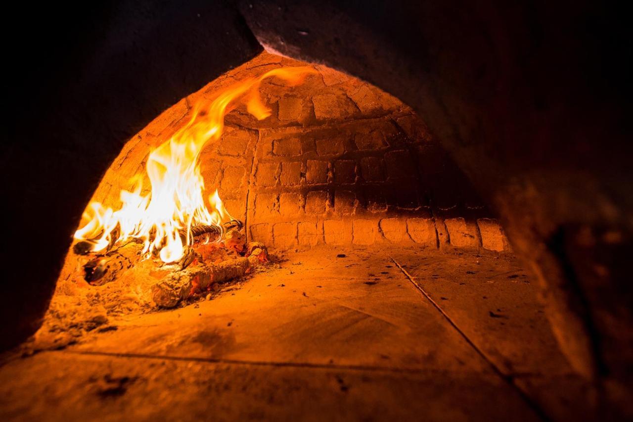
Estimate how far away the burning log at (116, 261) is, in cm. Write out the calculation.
Edge pixels: (83, 277), (141, 252)
True span: about 20.1 cm
Span in pixels = sqrt((141 - 83)^2 + (277 - 252)^2) = 63 px
Focal length: about 400 px
Distance from the camera = focal length * true span / span in pixels = 400 * 20.1 / 63 = 127.6 cm
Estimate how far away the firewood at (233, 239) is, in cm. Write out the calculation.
Edge pixels: (235, 229), (235, 251)
True span: about 9.3 cm
Span in pixels = 251 - 229 = 22 px
Distance from the camera = focal length * true span / span in pixels = 400 * 9.3 / 22 = 169.1 cm
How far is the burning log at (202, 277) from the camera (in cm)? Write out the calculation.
Edge pixels: (152, 300), (266, 250)
True span: about 40.5 cm
Span in pixels = sqrt((266 - 152)^2 + (300 - 250)^2) = 124 px
Distance from the camera = focal length * true span / span in pixels = 400 * 40.5 / 124 = 130.6 cm
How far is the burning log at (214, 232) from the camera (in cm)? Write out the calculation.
Edge pixels: (190, 234), (243, 226)
True span: about 21.4 cm
Span in pixels = sqrt((243 - 190)^2 + (234 - 226)^2) = 54 px
Distance from the camera = focal length * true span / span in pixels = 400 * 21.4 / 54 = 158.5 cm
